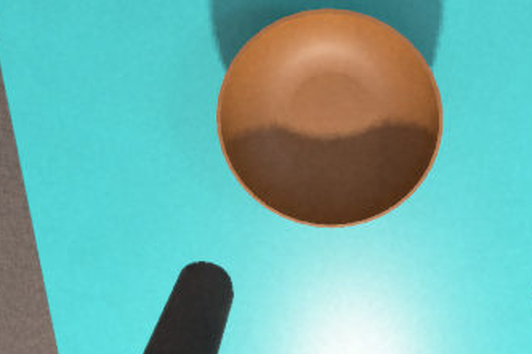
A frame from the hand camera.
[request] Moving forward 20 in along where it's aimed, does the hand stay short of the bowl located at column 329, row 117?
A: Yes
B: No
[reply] B
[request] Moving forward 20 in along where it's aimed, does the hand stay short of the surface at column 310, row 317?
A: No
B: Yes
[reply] A
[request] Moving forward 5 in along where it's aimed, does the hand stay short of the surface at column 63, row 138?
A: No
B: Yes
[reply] B
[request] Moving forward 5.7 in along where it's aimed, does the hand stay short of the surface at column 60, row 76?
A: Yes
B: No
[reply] A
